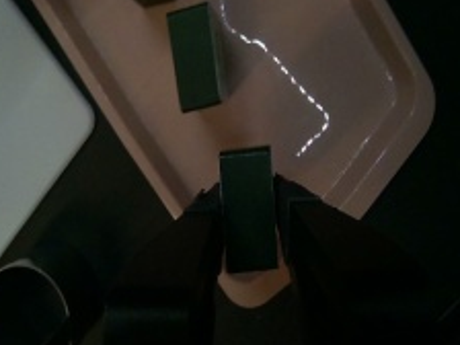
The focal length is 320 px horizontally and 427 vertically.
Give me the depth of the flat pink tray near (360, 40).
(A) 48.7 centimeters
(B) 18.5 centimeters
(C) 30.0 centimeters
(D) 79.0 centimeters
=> B
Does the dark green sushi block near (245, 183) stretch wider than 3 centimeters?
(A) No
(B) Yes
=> A
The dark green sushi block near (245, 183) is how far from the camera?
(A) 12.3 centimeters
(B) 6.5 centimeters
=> A
